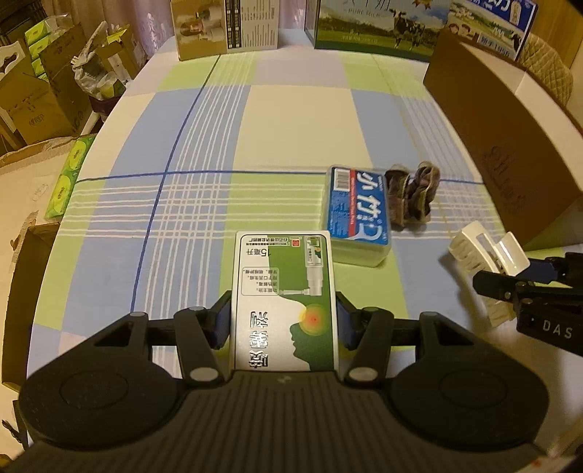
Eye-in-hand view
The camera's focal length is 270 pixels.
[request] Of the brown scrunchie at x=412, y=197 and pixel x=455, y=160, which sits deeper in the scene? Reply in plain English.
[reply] Between the brown scrunchie at x=412, y=197 and pixel x=455, y=160, the more distant from the lens is pixel x=455, y=160.
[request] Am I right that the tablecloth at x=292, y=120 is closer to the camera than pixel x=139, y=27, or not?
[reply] Yes
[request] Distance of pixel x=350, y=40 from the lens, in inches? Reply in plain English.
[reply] The camera is separated from pixel x=350, y=40 by 16.2 in.
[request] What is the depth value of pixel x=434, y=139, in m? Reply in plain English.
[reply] From the lens, pixel x=434, y=139 is about 0.311 m away.
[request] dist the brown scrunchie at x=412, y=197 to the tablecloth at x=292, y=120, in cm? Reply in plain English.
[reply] The distance separating the brown scrunchie at x=412, y=197 and the tablecloth at x=292, y=120 is roughly 17.4 cm.
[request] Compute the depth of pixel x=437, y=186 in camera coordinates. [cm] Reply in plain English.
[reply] Relative to the camera, pixel x=437, y=186 sits at a depth of 20.1 cm.
